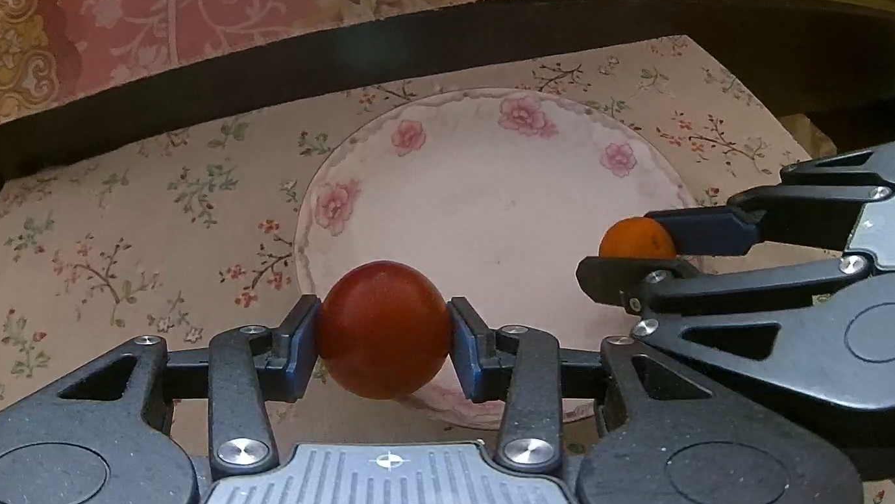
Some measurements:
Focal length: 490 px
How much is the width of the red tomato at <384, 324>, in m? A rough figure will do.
0.04 m
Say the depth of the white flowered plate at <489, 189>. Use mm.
245 mm
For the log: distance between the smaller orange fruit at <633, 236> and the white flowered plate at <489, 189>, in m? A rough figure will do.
0.09 m
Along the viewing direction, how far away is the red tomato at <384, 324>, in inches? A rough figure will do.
5 in
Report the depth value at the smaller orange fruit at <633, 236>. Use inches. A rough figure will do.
6 in
